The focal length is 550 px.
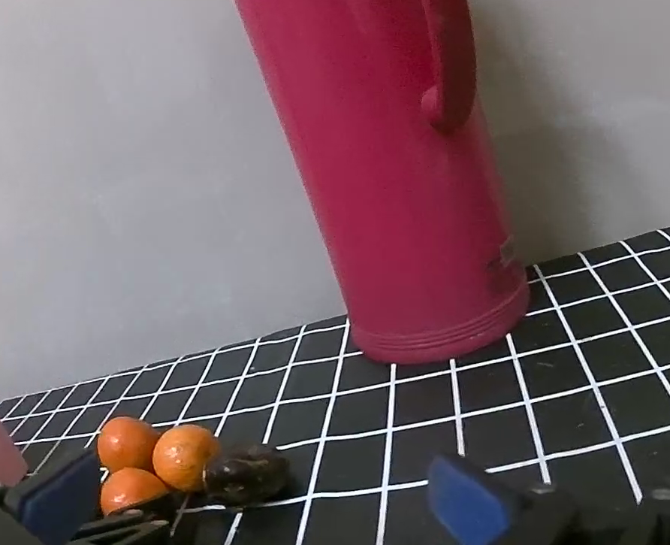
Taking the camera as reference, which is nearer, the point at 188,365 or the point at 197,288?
the point at 188,365

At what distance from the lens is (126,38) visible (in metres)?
0.426

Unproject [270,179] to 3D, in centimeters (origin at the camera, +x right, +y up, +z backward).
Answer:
(-5.3, 7.8, -46.0)

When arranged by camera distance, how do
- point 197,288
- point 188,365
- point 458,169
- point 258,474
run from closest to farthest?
point 258,474 < point 458,169 < point 188,365 < point 197,288

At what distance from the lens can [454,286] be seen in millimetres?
338

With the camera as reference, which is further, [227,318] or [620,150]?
[227,318]

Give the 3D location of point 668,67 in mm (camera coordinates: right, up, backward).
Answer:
(277, 172, -377)

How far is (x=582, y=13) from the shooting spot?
14.74 inches

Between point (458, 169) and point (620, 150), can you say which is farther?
point (620, 150)

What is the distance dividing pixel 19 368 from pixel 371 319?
1.449ft

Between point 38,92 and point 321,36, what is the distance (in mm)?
309

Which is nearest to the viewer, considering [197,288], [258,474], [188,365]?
[258,474]

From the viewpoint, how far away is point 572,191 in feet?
1.393

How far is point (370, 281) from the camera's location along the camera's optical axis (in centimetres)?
35.6

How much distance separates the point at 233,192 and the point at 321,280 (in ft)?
0.352

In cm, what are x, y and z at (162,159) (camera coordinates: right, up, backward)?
(-14.8, 10.1, -46.4)

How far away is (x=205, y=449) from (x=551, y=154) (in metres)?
0.338

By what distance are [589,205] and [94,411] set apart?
45.3cm

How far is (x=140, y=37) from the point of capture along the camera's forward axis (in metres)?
0.425

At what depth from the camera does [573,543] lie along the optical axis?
0.255ft

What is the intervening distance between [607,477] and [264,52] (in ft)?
0.976

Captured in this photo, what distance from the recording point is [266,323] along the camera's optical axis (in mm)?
505

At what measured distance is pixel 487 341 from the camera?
0.349 m
